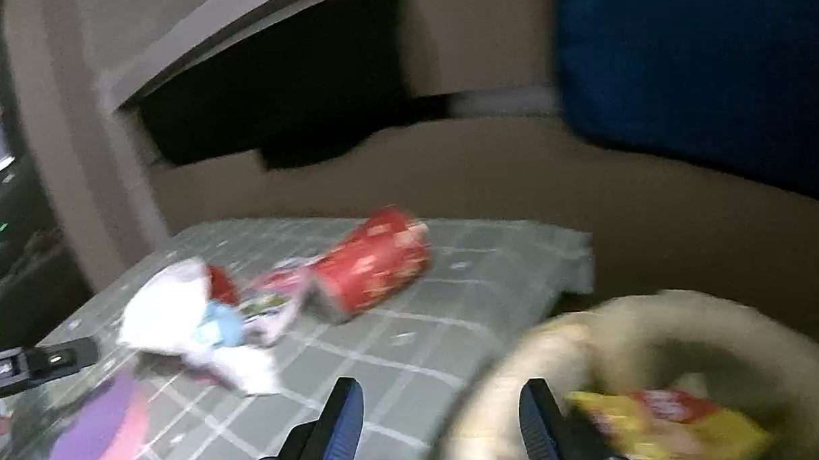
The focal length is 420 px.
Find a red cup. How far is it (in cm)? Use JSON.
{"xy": [383, 253], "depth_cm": 30.8}
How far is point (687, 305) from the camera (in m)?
0.22
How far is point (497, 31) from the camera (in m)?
0.32
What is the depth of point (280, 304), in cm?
32.4
